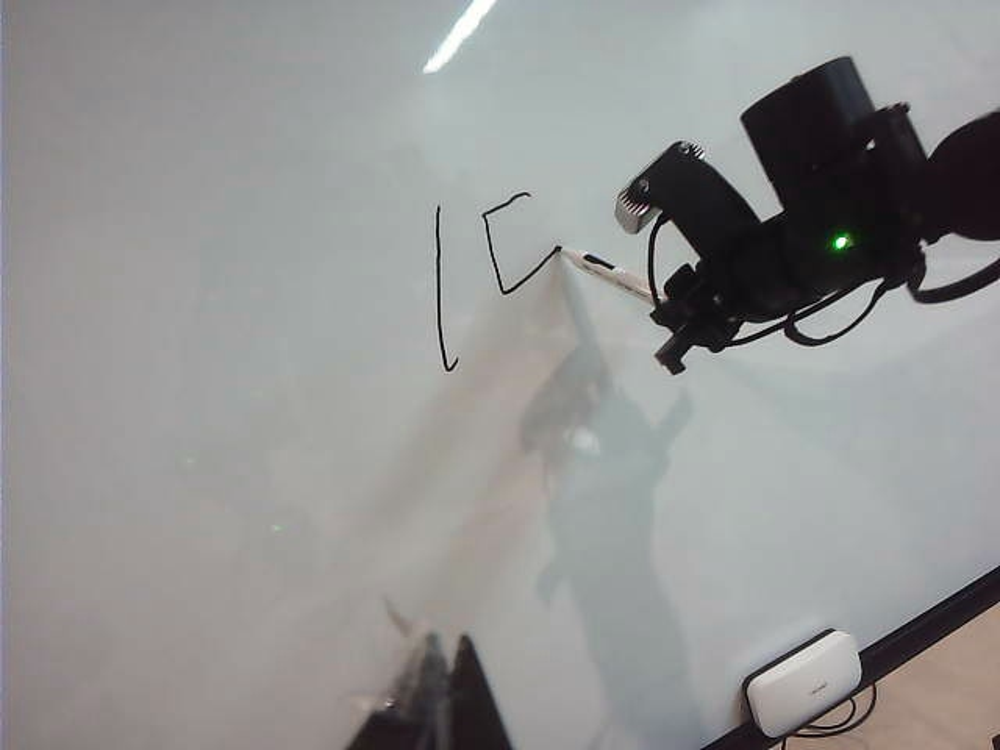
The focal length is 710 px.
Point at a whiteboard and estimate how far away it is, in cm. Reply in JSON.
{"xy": [252, 461], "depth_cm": 53.2}
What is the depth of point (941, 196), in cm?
34.2
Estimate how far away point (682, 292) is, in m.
0.479
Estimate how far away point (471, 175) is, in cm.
56.5
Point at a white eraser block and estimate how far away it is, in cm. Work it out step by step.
Pixel: (803, 683)
Edges: (751, 714), (858, 653)
Size in the image = sqrt((858 - 751)^2 + (714 - 653)^2) = 123 px
True size ≈ 12.8 cm
Depth = focal length * true size / size in the image = 710 * 12.8 / 123 = 73.9 cm
